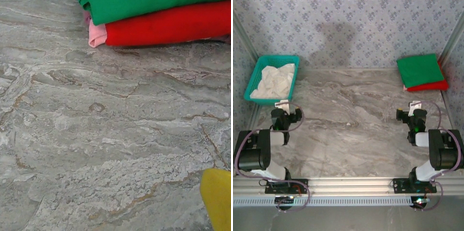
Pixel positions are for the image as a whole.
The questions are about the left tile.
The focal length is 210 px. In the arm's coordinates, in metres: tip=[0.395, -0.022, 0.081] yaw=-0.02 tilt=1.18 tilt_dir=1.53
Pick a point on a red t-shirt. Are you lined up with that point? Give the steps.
Red t-shirt: at (186, 24)
Where the gripper would land, going straight down: (92, 218)
Error right in the picture ~ 0.100 m
Error up in the picture ~ 0.177 m
Picture right, in the arm's axes = (cos(yaw), sin(yaw)) = (cos(-0.02), sin(-0.02)) = (1.000, -0.020)
Picture up, in the arm's axes = (-sin(yaw), cos(yaw)) = (0.020, 1.000)
Move = error right * picture right + error up * picture up = 0.100 * (1.000, -0.020) + 0.177 * (0.020, 1.000) = (0.104, 0.175) m
New position = tip + move = (0.395, -0.022) + (0.104, 0.175) = (0.499, 0.153) m
Length of the move = sqrt(0.104**2 + 0.175**2) = 0.204 m
Lined up (within 0.02 m)? 0.204 >= 0.02, so no
